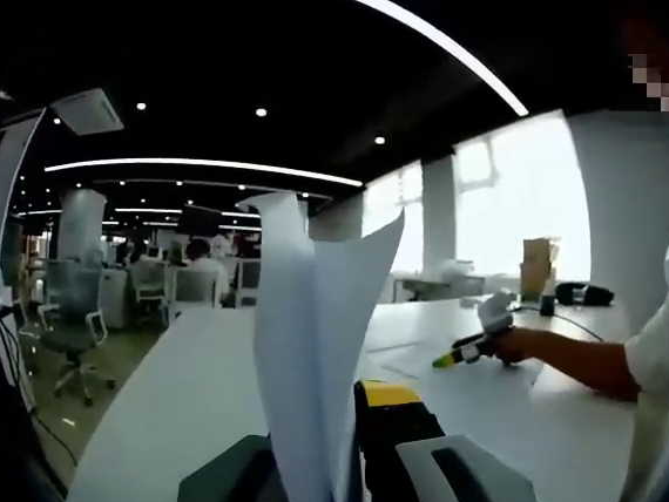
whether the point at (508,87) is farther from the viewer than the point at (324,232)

No.

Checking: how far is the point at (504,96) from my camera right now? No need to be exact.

Approx. 1.6 m.

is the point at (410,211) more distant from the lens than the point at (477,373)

Yes.

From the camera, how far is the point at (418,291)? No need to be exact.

Approx. 3.1 m.

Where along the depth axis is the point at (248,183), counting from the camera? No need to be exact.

Approx. 5.2 m.

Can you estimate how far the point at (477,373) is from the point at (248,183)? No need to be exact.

Approx. 5.6 m.

